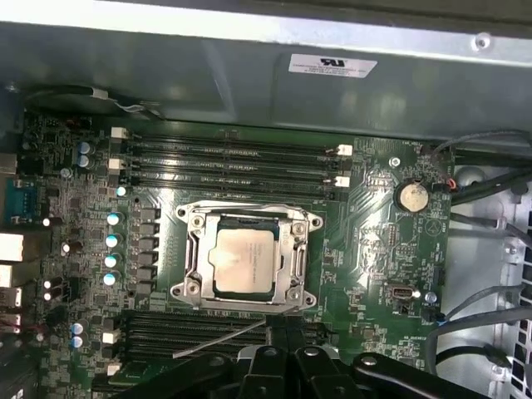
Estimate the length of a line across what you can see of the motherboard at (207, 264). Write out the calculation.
Physical span ≈ 28.5 cm
Edge pixels: (40, 255), (444, 279)
Span in the image = sqrt((444 - 40)^2 + (279 - 255)^2) = 405 px
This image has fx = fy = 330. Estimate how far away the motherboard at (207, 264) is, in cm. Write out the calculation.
Distance = focal length * physical span / span in the image = 330 * 28.5 / 405 = 23.2 cm
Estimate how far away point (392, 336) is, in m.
0.239
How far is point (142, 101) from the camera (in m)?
0.201
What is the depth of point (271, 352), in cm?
11.1
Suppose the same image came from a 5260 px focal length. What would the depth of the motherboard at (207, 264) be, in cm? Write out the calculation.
Distance = focal length * physical span / span in the image = 5260 * 28.5 / 405 = 370.1 cm
